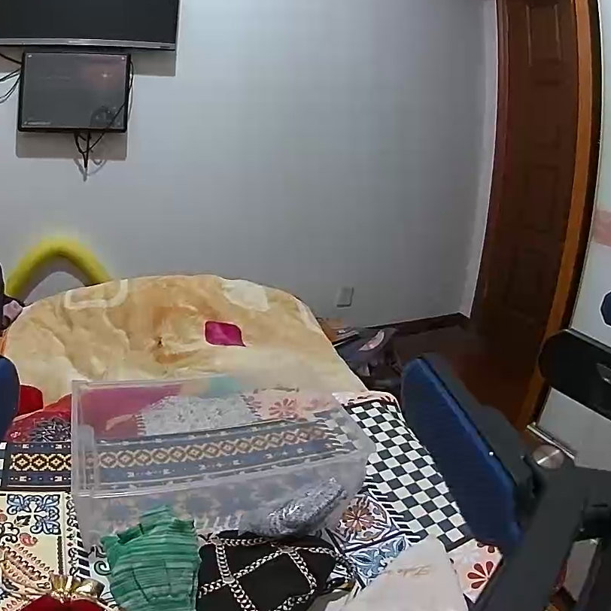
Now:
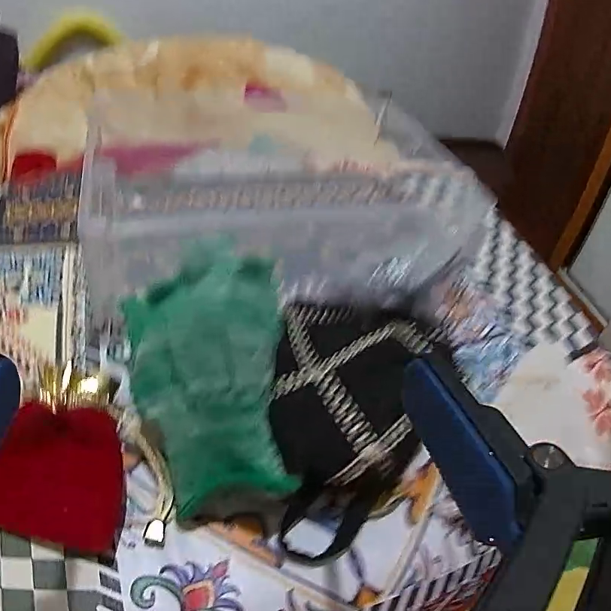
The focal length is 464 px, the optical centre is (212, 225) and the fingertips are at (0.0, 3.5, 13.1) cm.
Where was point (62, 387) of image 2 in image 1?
[66, 588]
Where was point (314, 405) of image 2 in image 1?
[227, 598]
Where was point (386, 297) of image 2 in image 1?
[283, 530]
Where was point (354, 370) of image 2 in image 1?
[259, 576]
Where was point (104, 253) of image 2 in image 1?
[89, 505]
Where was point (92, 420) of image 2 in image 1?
[87, 608]
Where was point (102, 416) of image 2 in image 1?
[93, 606]
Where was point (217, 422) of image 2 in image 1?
[164, 610]
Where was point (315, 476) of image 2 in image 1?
out of view
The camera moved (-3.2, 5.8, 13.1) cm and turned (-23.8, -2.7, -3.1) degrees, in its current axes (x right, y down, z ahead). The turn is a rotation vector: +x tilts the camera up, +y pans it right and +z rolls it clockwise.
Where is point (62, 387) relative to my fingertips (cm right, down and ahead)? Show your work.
Same point in image 1: (66, 588)
Lens distortion: too large to triangulate
Depth ≈ 19.6 cm
Right of the camera ≈ -6.9 cm
Down from the camera ≈ 7.5 cm
From the fingertips = (right, down, depth) - fingertips = (-6.9, 7.5, 19.6) - (0.0, 3.5, 13.1) = (-6.9, 4.0, 6.5) cm
Between the fingers? no
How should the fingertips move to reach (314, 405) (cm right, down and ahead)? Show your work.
Same point in image 1: (227, 598)
Lens distortion: too large to triangulate
Depth ≈ 18.4 cm
Right of the camera ≈ 4.3 cm
Down from the camera ≈ 7.7 cm
From the fingertips = (right, down, depth) - fingertips = (4.3, 7.7, 18.4) - (0.0, 3.5, 13.1) = (4.3, 4.2, 5.3) cm
Between the fingers? no
